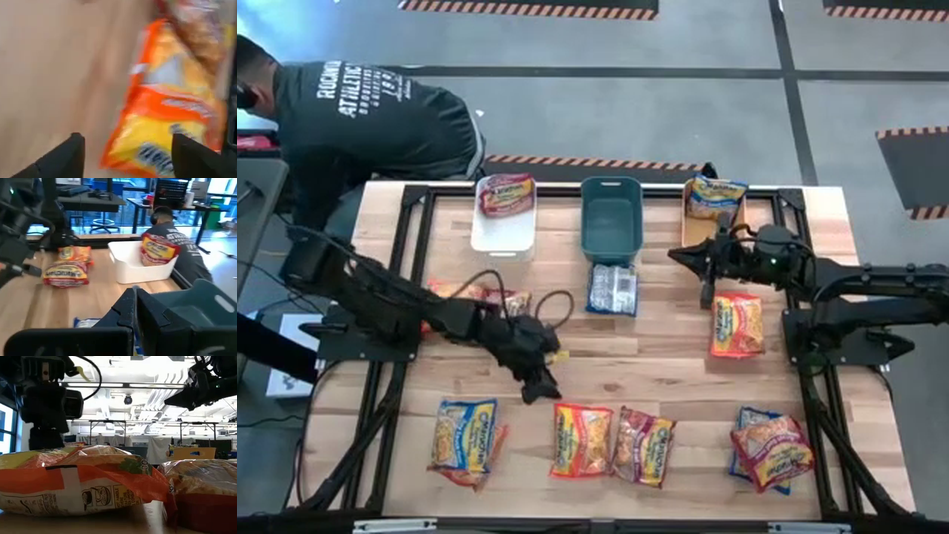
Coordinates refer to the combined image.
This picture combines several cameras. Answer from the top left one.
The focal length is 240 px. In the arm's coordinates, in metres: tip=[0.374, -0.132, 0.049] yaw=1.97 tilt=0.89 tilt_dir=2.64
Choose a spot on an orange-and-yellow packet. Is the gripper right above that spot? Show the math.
Orange-and-yellow packet: at (167, 126)
Going straight down, the gripper lands at: (62, 143)
Error right in the image ≈ 0.055 m
Error up in the image ≈ 0.012 m
Image right, in the arm's axes = (cos(yaw), sin(yaw)) = (cos(1.97), sin(1.97)) = (-0.389, 0.921)
Image up, in the arm's axes = (-sin(yaw), cos(yaw)) = (-0.921, -0.389)
Move = error right × image right + error up × image up = 0.055 × (-0.389, 0.921) + 0.012 × (-0.921, -0.389) = (-0.032, 0.046) m
Target = tip + move = (0.374, -0.132) + (-0.032, 0.046) = (0.342, -0.086) m
Distance to move = √((-0.032)² + 0.046²) = 0.056 m
Lined up (within 0.02 m)? 0.056 ≥ 0.02, so no
